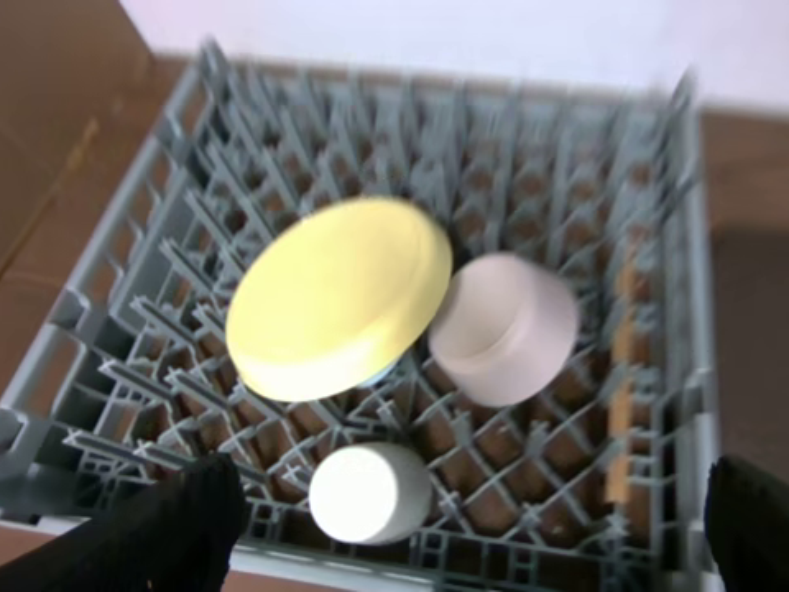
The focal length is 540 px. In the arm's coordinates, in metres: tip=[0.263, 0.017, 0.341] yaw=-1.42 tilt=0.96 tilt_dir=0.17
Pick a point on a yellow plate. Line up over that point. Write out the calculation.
Yellow plate: pixel (342, 286)
Going straight down, the gripper lands at: (475, 563)
Error right in the picture ≈ -0.092 m
Error up in the picture ≈ 0.171 m
Picture right, in the arm's axes = (cos(yaw), sin(yaw)) = (cos(-1.42), sin(-1.42)) = (0.150, -0.989)
Picture up, in the arm's axes = (-sin(yaw), cos(yaw)) = (0.989, 0.150)
Move = error right × picture right + error up × picture up = -0.092 × (0.150, -0.989) + 0.171 × (0.989, 0.150) = (0.155, 0.117) m
New position = tip + move = (0.263, 0.017) + (0.155, 0.117) = (0.418, 0.134) m
Length of the move = √(0.155² + 0.117²) = 0.194 m
Lined up before moving (within 0.02 m)? 0.194 ≥ 0.02, so no
